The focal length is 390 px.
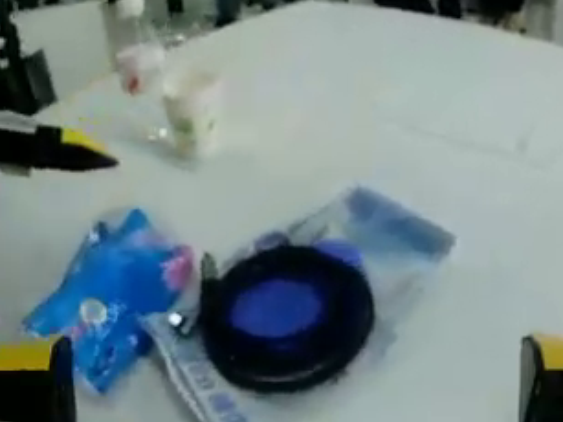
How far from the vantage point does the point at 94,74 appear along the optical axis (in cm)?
186.8

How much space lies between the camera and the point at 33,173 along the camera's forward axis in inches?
17.01

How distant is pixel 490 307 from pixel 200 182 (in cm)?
28.9

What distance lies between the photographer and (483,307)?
0.245 metres

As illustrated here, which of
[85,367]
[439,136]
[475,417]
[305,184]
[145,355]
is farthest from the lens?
[439,136]

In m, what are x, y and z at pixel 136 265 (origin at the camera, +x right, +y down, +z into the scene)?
(-0.108, 0.042, 0.277)

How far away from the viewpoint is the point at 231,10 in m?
3.226

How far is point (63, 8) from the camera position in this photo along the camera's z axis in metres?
1.638

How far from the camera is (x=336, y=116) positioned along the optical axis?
0.470 m

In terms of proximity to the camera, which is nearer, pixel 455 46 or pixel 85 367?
pixel 85 367

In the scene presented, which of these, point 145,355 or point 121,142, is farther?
point 121,142

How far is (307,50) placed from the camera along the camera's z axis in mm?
679

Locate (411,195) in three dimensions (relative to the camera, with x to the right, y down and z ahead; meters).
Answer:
(0.119, -0.013, 0.344)

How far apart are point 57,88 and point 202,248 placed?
1.927 m

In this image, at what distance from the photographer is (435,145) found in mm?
404

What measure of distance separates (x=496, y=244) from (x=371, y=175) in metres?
0.140

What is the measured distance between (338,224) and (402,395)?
5.56 inches

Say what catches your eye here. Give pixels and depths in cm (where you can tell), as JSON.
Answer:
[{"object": "cup", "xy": [191, 107], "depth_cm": 37.7}, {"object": "bottle", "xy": [134, 66], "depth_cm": 40.0}, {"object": "ring", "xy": [287, 312]}, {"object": "crinkly packet", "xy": [116, 287], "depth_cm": 26.4}]
